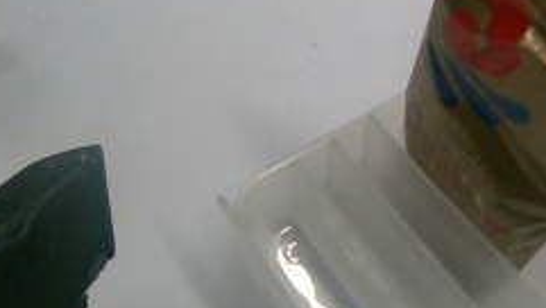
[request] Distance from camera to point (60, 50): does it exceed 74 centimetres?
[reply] No
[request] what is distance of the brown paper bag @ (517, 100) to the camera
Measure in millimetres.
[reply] 146
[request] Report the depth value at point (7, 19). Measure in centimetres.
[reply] 40.1
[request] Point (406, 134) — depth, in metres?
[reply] 0.232
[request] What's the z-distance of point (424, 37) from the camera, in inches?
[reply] 7.0
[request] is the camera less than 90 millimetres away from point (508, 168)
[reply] No
